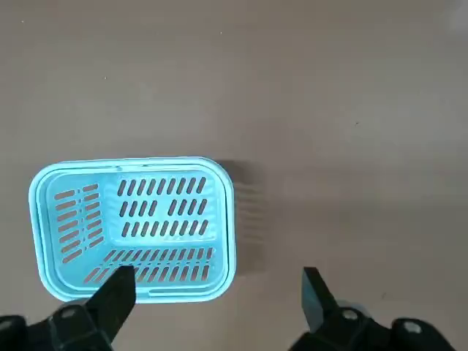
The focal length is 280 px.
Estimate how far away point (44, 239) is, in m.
0.46
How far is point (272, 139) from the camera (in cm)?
60.1
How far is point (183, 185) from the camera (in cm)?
61.7
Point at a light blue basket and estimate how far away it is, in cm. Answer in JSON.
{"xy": [156, 215], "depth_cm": 62.6}
